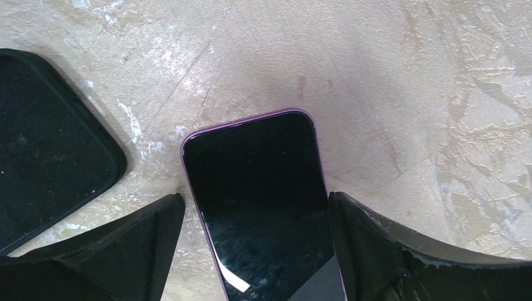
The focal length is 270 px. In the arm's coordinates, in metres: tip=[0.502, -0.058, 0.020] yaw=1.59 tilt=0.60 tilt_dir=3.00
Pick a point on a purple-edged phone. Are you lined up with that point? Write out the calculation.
Purple-edged phone: at (251, 157)
Going straight down, the gripper lands at: (255, 197)
Error right in the image ≈ -0.002 m
Error up in the image ≈ 0.023 m
Image right, in the arm's axes = (cos(yaw), sin(yaw)) = (cos(1.59), sin(1.59)) = (-0.019, 1.000)
Image up, in the arm's axes = (-sin(yaw), cos(yaw)) = (-1.000, -0.019)
Move = error right × image right + error up × image up = -0.002 × (-0.019, 1.000) + 0.023 × (-1.000, -0.019) = (-0.023, -0.002) m
Target = tip + move = (0.502, -0.058) + (-0.023, -0.002) = (0.479, -0.060) m
Length of the move = √((-0.023)² + (-0.002)²) = 0.023 m
Lined up (within 0.02 m)? 0.023 ≥ 0.02, so no
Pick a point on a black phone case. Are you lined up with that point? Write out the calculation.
Black phone case: at (61, 155)
Going straight down, the gripper lands at: (255, 197)
Error right in the image ≈ -0.097 m
Error up in the image ≈ 0.026 m
Image right, in the arm's axes = (cos(yaw), sin(yaw)) = (cos(1.59), sin(1.59)) = (-0.019, 1.000)
Image up, in the arm's axes = (-sin(yaw), cos(yaw)) = (-1.000, -0.019)
Move = error right × image right + error up × image up = -0.097 × (-0.019, 1.000) + 0.026 × (-1.000, -0.019) = (-0.024, -0.097) m
Target = tip + move = (0.502, -0.058) + (-0.024, -0.097) = (0.478, -0.155) m
Length of the move = √((-0.024)² + (-0.097)²) = 0.100 m
Lined up (within 0.02 m)? 0.100 ≥ 0.02, so no
